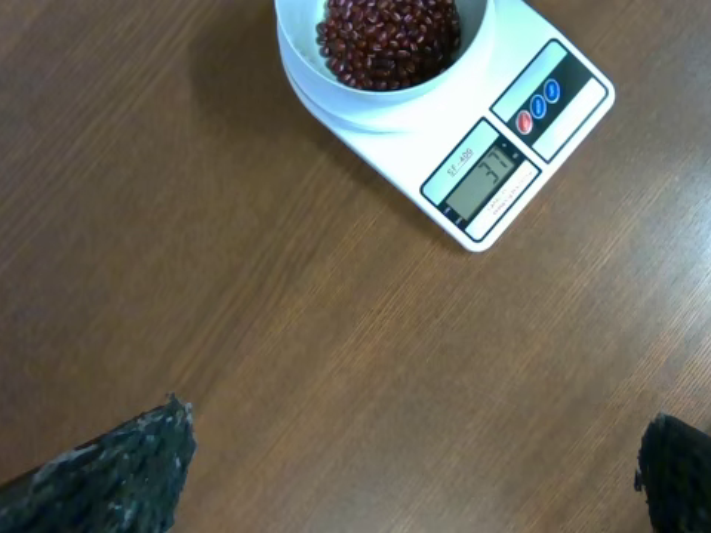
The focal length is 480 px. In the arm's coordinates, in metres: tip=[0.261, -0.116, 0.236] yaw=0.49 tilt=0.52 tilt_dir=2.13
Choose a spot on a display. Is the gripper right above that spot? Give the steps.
Display: at (491, 171)
Going straight down, the gripper lands at: (435, 336)
Error right in the picture ≈ 0.037 m
Error up in the picture ≈ 0.114 m
Picture right, in the arm's axes = (cos(yaw), sin(yaw)) = (cos(0.49), sin(0.49)) = (0.882, 0.471)
Picture up, in the arm's axes = (-sin(yaw), cos(yaw)) = (-0.471, 0.882)
Move = error right × picture right + error up × picture up = 0.037 × (0.882, 0.471) + 0.114 × (-0.471, 0.882) = (-0.021, 0.118) m
Target = tip + move = (0.261, -0.116) + (-0.021, 0.118) = (0.240, 0.002) m
Distance to move = √((-0.021)² + 0.118²) = 0.120 m
Lined up (within 0.02 m)? 0.120 ≥ 0.02, so no
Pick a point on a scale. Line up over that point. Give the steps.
Scale: at (468, 145)
Going straight down, the gripper lands at: (435, 336)
Error right in the picture ≈ 0.021 m
Error up in the picture ≈ 0.131 m
Picture right, in the arm's axes = (cos(yaw), sin(yaw)) = (cos(0.49), sin(0.49)) = (0.882, 0.471)
Picture up, in the arm's axes = (-sin(yaw), cos(yaw)) = (-0.471, 0.882)
Move = error right × picture right + error up × picture up = 0.021 × (0.882, 0.471) + 0.131 × (-0.471, 0.882) = (-0.043, 0.125) m
Target = tip + move = (0.261, -0.116) + (-0.043, 0.125) = (0.218, 0.009) m
Distance to move = √((-0.043)² + 0.125²) = 0.132 m
Lined up before the move (within 0.02 m)? 0.132 ≥ 0.02, so no
